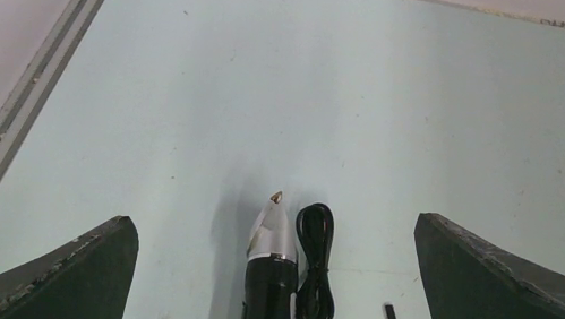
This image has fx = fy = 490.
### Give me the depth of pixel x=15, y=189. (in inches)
I'd say 16.2 inches.

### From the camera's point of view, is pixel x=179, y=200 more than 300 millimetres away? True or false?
True

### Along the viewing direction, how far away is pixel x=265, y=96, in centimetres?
50.9 centimetres.

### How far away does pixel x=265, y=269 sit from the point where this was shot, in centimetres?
It's roughly 35.8 centimetres from the lens.

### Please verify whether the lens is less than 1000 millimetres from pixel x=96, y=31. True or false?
True

